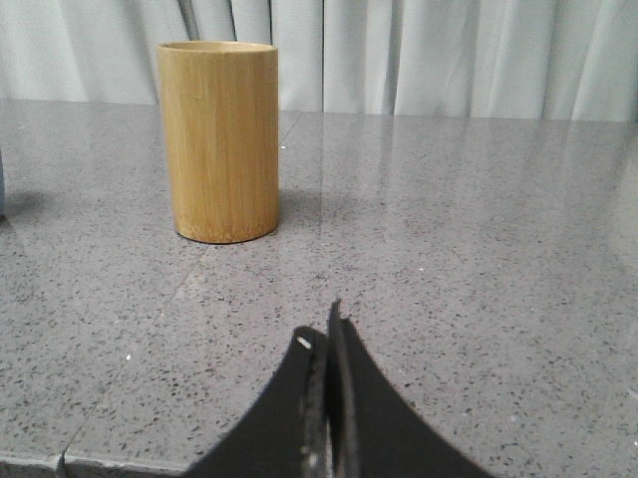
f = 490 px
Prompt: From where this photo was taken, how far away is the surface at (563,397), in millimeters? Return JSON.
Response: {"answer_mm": 220}

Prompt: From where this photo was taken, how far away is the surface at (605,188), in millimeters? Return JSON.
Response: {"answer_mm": 461}

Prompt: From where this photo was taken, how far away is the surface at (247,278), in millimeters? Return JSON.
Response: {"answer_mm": 311}

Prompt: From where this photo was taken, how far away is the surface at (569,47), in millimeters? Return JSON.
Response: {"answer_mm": 678}

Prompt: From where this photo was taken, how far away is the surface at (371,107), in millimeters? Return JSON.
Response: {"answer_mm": 753}

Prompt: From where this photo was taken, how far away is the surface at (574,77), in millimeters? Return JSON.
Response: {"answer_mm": 695}

